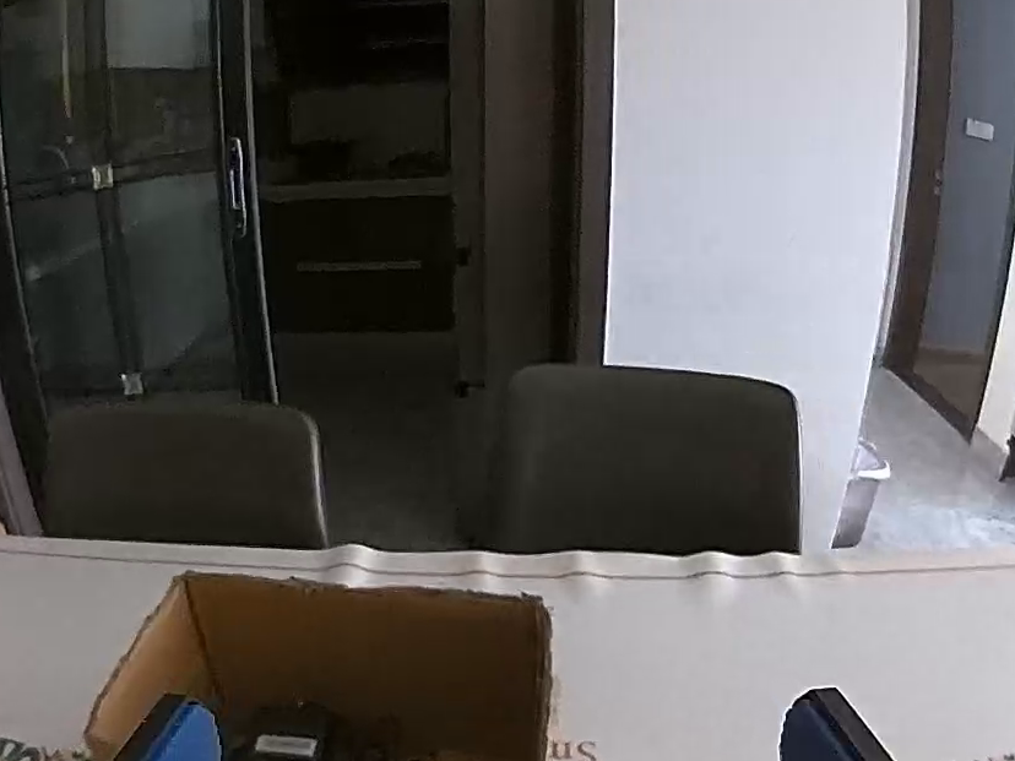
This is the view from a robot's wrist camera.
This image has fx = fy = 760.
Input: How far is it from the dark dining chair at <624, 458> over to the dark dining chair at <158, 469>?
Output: 54.3 centimeters
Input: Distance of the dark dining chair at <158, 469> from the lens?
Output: 79.5 centimeters
